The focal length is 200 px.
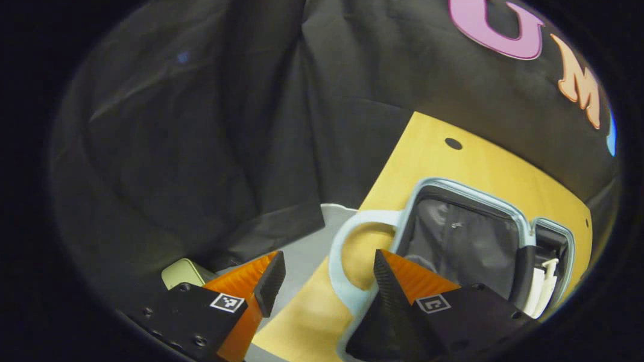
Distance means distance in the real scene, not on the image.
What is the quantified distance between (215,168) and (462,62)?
0.780 meters

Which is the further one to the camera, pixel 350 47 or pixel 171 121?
pixel 350 47

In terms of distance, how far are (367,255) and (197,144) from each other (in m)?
0.466

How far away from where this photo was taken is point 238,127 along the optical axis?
19.01 inches

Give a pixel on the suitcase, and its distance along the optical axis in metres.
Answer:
[462,190], 0.228 metres

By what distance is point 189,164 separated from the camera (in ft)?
1.364

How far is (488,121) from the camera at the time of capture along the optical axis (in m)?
0.405

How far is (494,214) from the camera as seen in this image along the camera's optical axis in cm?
20.8

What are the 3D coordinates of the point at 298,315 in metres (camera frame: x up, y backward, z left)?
(-0.176, -0.169, 0.029)

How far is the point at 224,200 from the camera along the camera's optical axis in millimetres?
572

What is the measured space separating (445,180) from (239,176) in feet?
1.821

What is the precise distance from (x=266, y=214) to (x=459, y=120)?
0.824 meters

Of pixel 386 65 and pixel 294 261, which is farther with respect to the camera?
pixel 294 261

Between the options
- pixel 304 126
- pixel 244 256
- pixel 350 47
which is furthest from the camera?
pixel 244 256

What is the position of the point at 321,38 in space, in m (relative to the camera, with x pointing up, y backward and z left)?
(0.502, -0.442, 0.010)

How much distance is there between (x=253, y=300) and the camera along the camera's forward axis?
0.245 ft

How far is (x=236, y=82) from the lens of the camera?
1.306ft

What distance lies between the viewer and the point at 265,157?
0.613 meters
